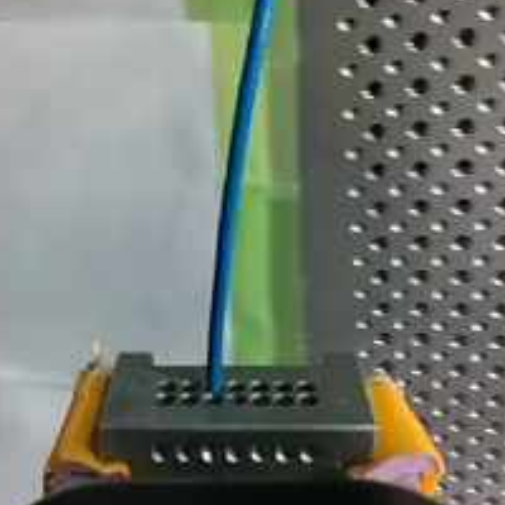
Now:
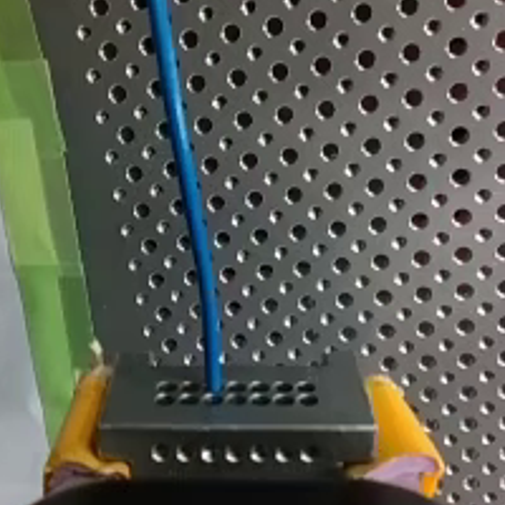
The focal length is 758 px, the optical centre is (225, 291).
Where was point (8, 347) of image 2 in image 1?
[201, 266]
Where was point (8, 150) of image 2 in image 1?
[234, 57]
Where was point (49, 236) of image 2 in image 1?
[264, 153]
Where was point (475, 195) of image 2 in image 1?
out of view
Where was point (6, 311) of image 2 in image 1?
[204, 230]
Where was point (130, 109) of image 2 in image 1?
[382, 17]
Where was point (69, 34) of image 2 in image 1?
out of view
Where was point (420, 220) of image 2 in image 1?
out of view
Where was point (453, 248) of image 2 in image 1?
out of view
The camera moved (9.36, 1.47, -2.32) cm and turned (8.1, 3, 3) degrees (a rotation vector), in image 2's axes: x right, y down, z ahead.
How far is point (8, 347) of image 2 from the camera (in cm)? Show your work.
Same point in image 1: (201, 266)
Lens distortion: small
With the camera's turn undone = (201, 266) rotated by (-8.1, -3, -3) degrees = (162, 376)
Parallax in x = 162 − 8 = 154 px
Pixels from centre = 162 − 225 = -63 px
Depth = (focal length × move right − pixels from centre × move ahead) / parallax = (758 × 9.36 − (-63) × (-2.32)) / 154 = (7094.88 − 146.16) / 154 = 6948.72 / 154 = 45.1 cm
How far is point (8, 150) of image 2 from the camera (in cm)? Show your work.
Same point in image 1: (234, 57)
Lens distortion: small
With the camera's turn undone = (234, 57) rotated by (-8.1, -3, -3) degrees = (185, 171)
Parallax in x = 185 − 8 = 177 px
Pixels from centre = 185 − 225 = -40 px
Depth = (focal length × move right − pixels from centre × move ahead) / parallax = (758 × 9.36 − (-40) × (-2.32)) / 177 = (7094.88 − 92.8) / 177 = 7002.08 / 177 = 39.6 cm
